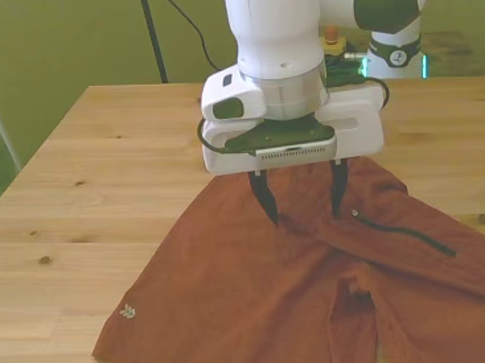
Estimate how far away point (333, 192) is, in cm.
61.5
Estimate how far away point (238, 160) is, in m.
0.569
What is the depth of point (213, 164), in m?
0.568
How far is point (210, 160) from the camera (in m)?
0.563
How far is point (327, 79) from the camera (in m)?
0.539
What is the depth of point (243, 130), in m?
0.551
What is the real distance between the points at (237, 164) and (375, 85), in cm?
17.6
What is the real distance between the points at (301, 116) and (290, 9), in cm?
12.3
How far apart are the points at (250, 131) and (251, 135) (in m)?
0.005
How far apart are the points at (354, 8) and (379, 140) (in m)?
0.151
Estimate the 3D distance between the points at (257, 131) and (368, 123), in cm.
12.0
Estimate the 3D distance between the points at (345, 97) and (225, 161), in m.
0.152
